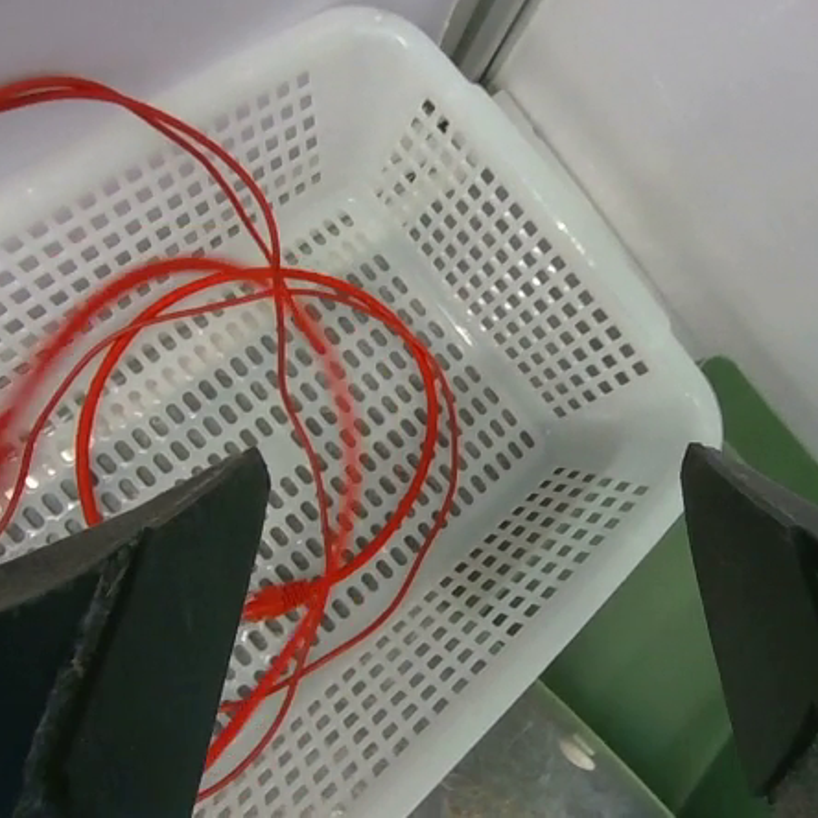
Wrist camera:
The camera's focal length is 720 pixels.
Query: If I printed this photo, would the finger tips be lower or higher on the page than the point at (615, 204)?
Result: lower
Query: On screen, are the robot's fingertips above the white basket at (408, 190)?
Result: no
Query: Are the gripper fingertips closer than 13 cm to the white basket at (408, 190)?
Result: no
